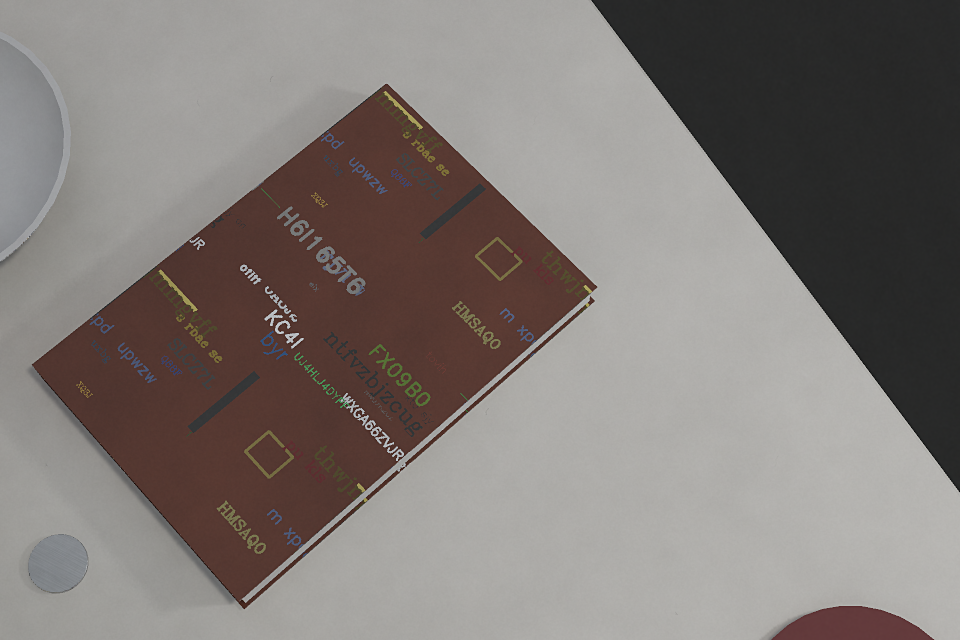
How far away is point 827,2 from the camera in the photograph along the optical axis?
1.072 meters

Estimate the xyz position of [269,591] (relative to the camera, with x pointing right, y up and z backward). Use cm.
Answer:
(-8.6, -11.1, -64.2)

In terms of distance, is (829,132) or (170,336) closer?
(170,336)

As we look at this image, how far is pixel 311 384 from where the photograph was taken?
25.88 inches

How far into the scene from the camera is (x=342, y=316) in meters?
0.669

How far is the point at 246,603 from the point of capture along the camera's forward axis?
639mm

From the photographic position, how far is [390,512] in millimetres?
654

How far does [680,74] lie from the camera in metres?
1.359

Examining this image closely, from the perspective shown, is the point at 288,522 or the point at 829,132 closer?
the point at 288,522

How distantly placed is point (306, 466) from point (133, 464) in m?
0.071

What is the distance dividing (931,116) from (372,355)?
1.707 ft

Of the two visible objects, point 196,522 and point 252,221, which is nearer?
point 196,522

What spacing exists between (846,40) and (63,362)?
63.0cm

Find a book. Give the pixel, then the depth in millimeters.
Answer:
(315,340), 665 millimeters

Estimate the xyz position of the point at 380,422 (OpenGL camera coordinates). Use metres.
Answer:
(-0.041, -0.042, -0.651)

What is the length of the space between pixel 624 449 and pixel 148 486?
0.198 metres

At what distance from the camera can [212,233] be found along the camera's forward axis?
0.683m

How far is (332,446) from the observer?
0.648 metres
